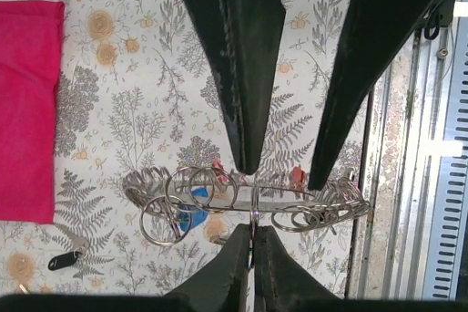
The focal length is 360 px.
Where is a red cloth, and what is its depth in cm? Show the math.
Location: (13, 37)
Edge pixels: (15, 2), (15, 220)
Span in the image = 220 - 2 = 218 px
Physical span ≈ 30.4 cm
Depth = focal length * physical span / span in the image = 360 * 30.4 / 218 = 50.2 cm
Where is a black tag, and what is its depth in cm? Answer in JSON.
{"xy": [67, 259], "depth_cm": 49.6}
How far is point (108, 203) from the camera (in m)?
0.49
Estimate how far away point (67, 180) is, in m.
0.50
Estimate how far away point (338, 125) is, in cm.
9.0
